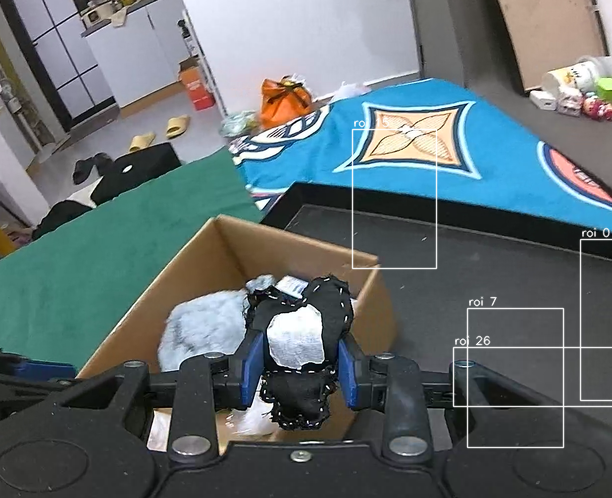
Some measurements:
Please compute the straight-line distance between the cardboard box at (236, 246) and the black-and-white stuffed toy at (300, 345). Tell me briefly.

My estimate is 0.6 feet.

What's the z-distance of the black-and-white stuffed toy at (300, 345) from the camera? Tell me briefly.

Estimated at 0.4 feet.

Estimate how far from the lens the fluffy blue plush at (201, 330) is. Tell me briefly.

Depth: 0.8 feet.

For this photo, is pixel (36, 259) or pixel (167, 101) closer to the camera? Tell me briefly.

Closer: pixel (36, 259)

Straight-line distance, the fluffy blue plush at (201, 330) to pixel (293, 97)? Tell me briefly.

It's about 3.7 feet.

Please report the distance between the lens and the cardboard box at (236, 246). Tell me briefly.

Roughly 1.0 feet from the viewpoint.

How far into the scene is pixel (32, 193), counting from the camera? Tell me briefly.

The camera is 4.7 feet from pixel (32, 193).

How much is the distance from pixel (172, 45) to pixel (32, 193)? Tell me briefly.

Estimated: 4.3 feet.

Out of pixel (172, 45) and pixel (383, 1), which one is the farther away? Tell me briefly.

Pixel (172, 45) is deeper.

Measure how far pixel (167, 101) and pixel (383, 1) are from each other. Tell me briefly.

It's about 5.1 feet.

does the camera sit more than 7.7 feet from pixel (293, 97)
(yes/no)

no

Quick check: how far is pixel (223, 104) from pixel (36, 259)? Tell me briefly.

approx 3.5 feet

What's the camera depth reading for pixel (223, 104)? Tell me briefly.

Around 4.5 feet.

